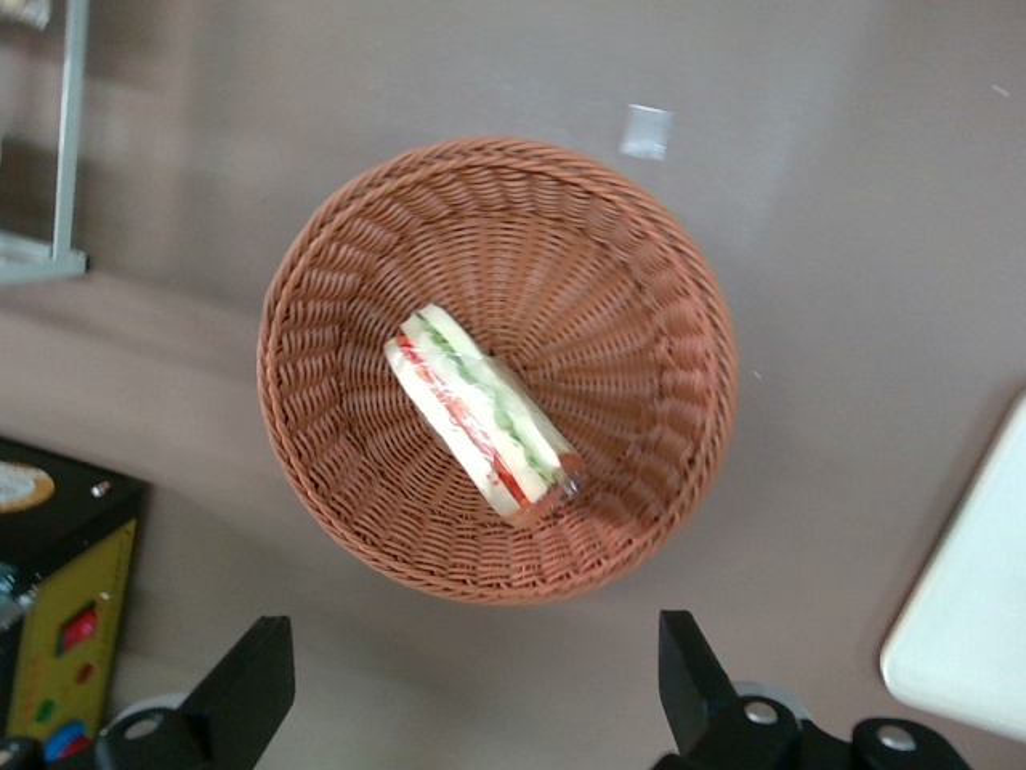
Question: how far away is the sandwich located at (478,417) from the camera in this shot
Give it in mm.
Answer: Approximately 346 mm.

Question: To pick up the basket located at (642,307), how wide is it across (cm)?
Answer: Maybe 29.2 cm.

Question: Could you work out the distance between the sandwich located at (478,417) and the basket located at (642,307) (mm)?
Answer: Around 140 mm, point to point.

